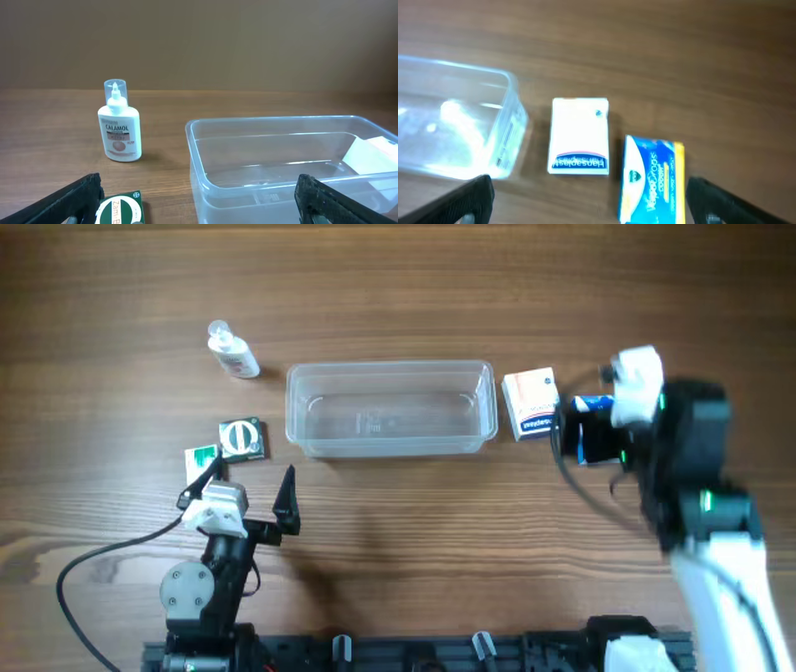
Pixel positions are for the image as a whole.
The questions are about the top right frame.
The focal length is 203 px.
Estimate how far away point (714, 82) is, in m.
0.370
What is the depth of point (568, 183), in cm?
28.9
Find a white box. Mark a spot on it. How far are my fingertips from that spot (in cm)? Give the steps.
Where the fingertips would meet: pixel (594, 185), depth: about 9.5 cm
White box: pixel (579, 135), depth: about 27.8 cm
Forward = object depth - fingertip depth = 27.8 - 9.5 = 18.3 cm
Right of the fingertips: about -2.2 cm
Down from the fingertips: about -0.2 cm
Total distance = sqrt(forward^2 + right^2 + down^2) = sqrt(18.3^2 + (-2.2)^2 + (-0.2)^2) = 18.4 cm
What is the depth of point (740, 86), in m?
0.368
